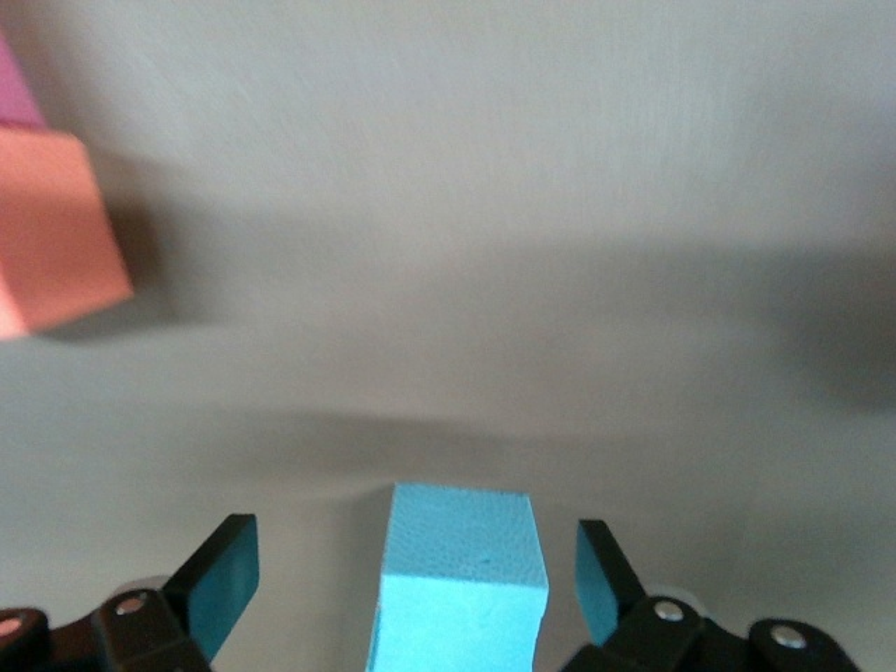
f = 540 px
How far do the arm's fingertips sit from the light blue block located at [461, 574]? Tell me briefly.
Looks like 1.4 inches.
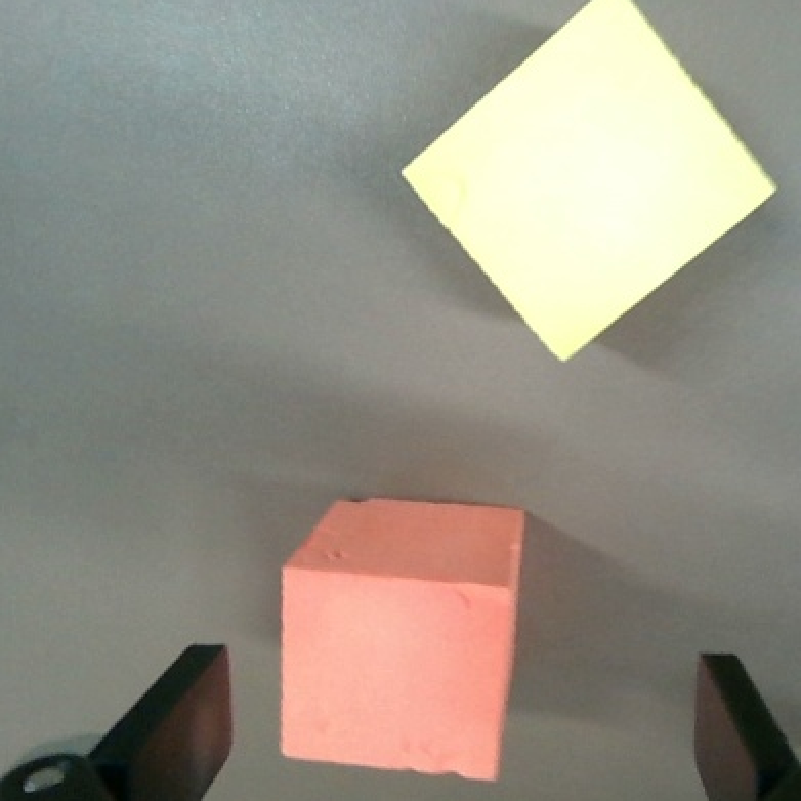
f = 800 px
How far do the arm's fingertips sit from the orange cube? Tell me briefly.
Looks like 2.0 inches.
